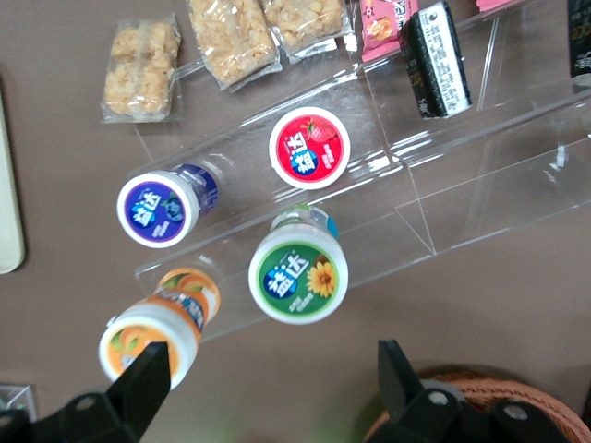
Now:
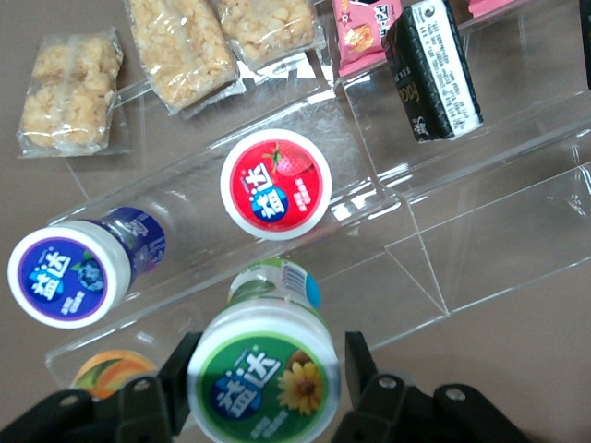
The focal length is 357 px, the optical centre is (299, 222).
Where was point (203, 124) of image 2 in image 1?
[245, 97]
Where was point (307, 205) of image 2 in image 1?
[331, 164]
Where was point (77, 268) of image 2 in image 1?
[164, 204]
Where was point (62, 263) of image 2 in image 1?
[154, 200]
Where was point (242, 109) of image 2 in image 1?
[279, 86]
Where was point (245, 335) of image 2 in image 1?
[287, 243]
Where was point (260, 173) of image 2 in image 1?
[298, 139]
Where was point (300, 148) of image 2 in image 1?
[328, 121]
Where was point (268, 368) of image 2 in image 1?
[301, 265]
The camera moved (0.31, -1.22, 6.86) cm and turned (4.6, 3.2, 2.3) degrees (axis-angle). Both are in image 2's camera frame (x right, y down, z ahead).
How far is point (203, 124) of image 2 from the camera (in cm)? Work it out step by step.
Match in image 1: (245, 97)
Lens distortion: small
Corrected for the turn = (245, 97) rotated by (-4.6, -3.2, -2.3) degrees = (222, 130)
Disparity in x = 222 − 203 = 19 px
Pixels from centre = 222 − 299 = -77 px
Depth = (focal length × move right − pixels from centre × move ahead) / disparity = (357 × 0.31 − (-77) × 6.86) / 19 = (110.67 − (-528.22)) / 19 = 638.89 / 19 = 33.6 cm
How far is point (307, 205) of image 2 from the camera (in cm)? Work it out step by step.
Match in image 1: (331, 164)
Lens distortion: small
Corrected for the turn = (331, 164) rotated by (-4.6, -3.2, -2.3) degrees = (309, 192)
Disparity in y = 192 − 205 = -13 px
Pixels from centre = 192 − 222 = -30 px
Depth = (focal length × move down − pixels from centre × move ahead) / disparity = (357 × (-1.22) − (-30) × 6.86) / (-13) = (-435.54 − (-205.8)) / (-13) = -229.74 / (-13) = 17.7 cm
